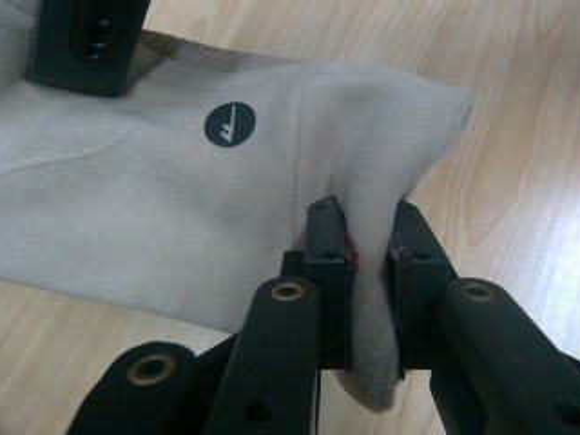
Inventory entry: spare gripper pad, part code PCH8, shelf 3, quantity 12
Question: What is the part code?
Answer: PCH8

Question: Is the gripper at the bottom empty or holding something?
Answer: It is holding a bunched fold of fabric between its jaws.

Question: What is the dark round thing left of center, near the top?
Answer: A logo with a pale mark

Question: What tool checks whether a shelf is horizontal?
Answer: A spirit level

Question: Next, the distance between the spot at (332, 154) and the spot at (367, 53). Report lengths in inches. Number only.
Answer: 6.0

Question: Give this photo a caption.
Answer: A dark gripper pinches a piece of pale grey-beige fabric on a wood-grain surface.

